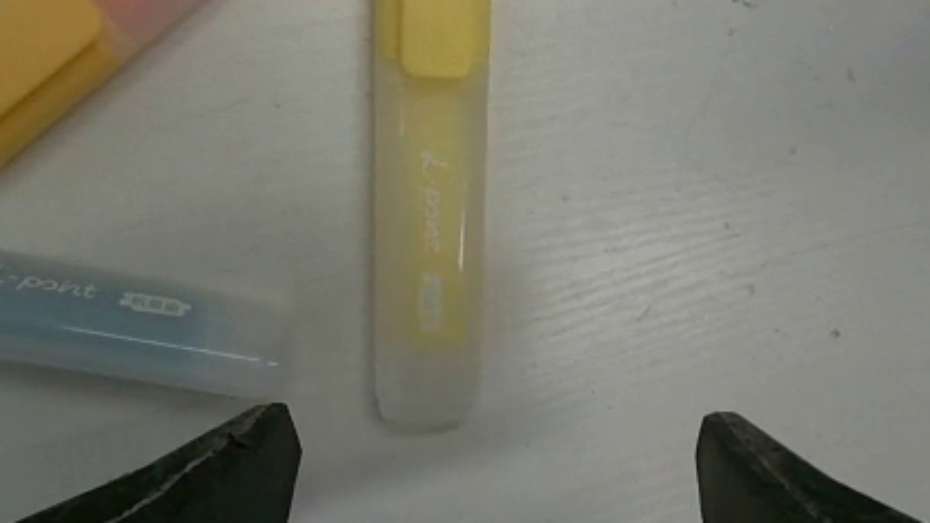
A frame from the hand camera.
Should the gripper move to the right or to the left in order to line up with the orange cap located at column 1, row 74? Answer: left
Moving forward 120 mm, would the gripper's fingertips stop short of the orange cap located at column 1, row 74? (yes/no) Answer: no
